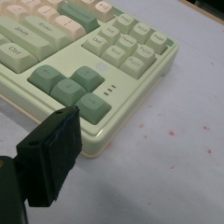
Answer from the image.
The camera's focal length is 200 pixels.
Q: Ignore everything else; how wide is the green arrow key located at [73, 89]?
A: 1.7 centimeters
